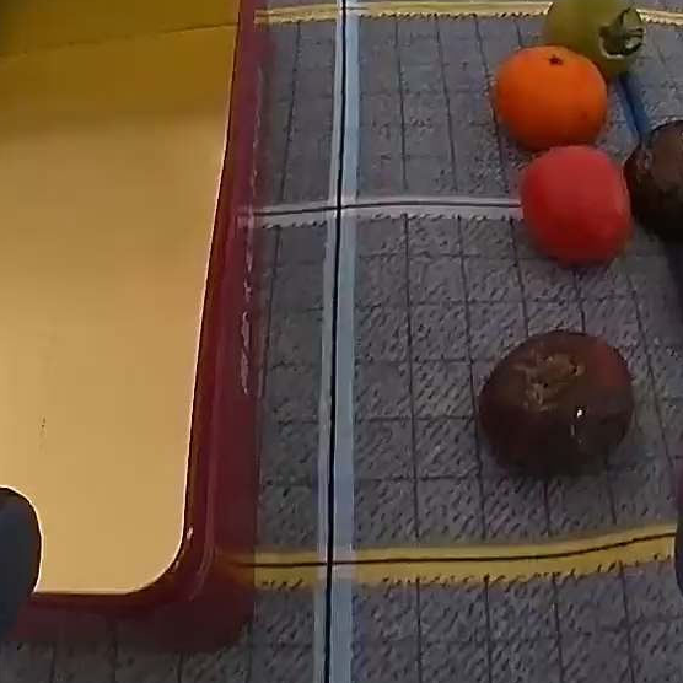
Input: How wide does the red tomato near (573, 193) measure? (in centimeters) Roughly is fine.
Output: It's about 3 cm across.
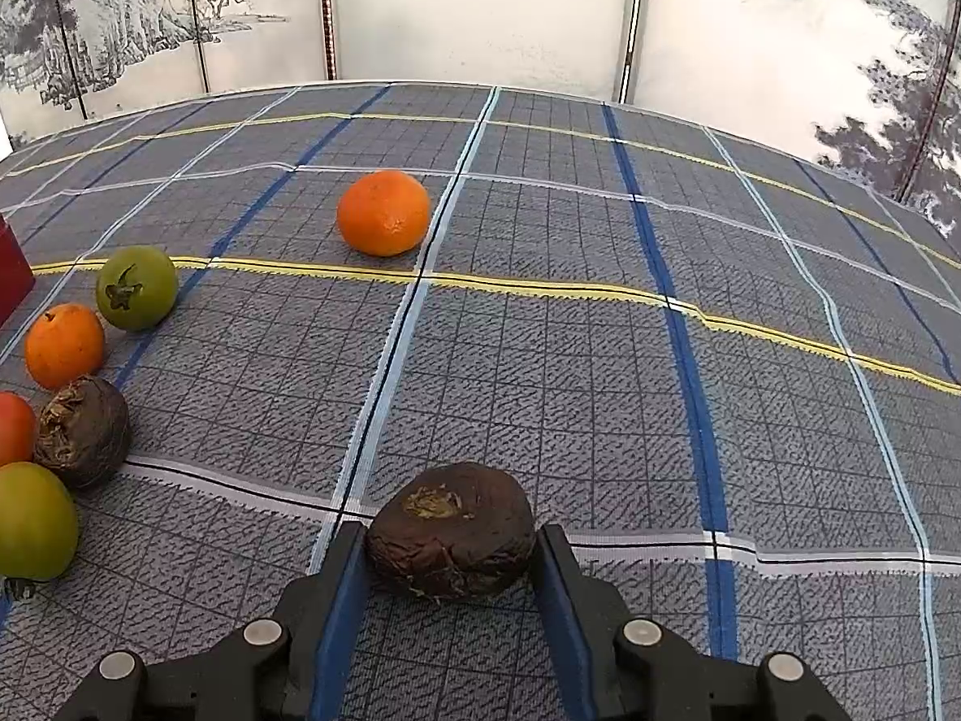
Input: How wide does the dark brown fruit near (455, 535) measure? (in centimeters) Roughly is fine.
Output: It's about 4 cm across.
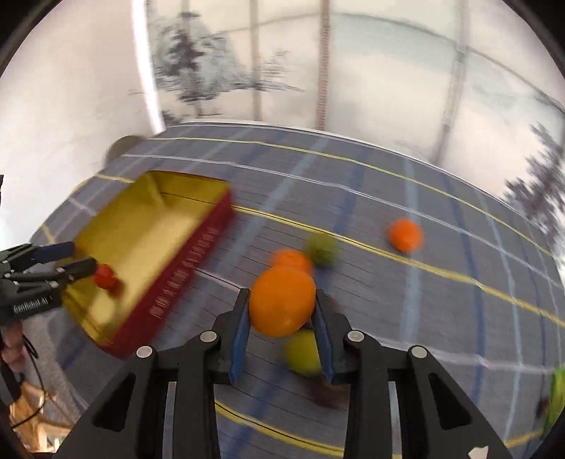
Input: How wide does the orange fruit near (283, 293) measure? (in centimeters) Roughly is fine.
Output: It's about 3 cm across.
